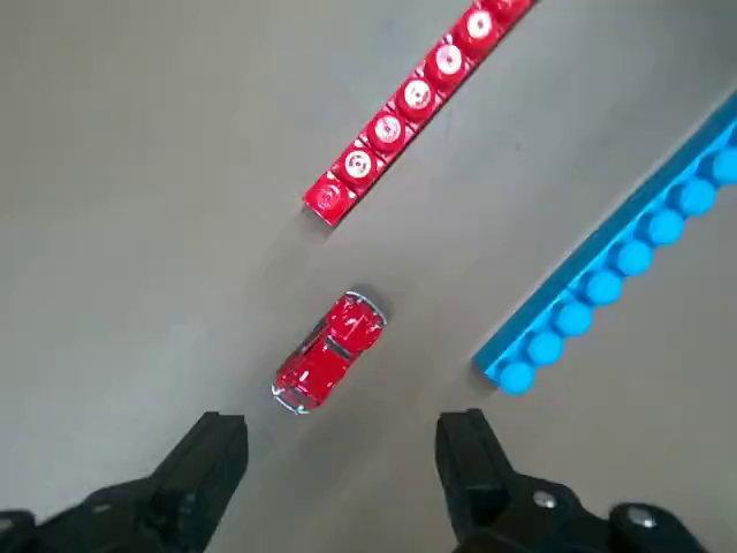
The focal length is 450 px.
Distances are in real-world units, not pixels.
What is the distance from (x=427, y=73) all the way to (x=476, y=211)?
0.12 metres

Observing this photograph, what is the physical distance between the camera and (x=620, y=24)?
0.35 metres

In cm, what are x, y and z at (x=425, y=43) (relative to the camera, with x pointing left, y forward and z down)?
(-4.2, 35.2, -18.9)

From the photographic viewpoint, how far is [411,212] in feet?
1.23

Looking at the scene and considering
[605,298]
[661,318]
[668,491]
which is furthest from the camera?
[668,491]

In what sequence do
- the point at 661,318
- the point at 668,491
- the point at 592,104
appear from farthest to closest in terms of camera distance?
the point at 668,491
the point at 661,318
the point at 592,104

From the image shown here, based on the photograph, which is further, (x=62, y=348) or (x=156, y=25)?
(x=62, y=348)

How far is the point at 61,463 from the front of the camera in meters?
0.40

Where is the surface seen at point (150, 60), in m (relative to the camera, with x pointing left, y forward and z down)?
(0.175, 0.349, -0.175)

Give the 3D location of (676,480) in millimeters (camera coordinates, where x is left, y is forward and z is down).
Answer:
(-292, 424, 192)

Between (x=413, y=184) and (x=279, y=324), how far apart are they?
0.543 feet

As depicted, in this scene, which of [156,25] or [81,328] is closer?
[156,25]

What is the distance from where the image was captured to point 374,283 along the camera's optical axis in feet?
1.26

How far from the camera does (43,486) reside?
0.41 meters

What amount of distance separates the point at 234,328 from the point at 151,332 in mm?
72

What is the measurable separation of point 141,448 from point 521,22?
0.49 meters

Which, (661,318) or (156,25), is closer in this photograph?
(156,25)

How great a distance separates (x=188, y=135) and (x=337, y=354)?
215 millimetres

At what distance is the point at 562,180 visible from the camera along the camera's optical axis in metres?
0.37

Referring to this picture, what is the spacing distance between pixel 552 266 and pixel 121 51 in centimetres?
39.3

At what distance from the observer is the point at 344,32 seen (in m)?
0.35

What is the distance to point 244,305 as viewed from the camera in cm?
38.4

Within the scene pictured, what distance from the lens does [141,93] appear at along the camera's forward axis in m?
0.35
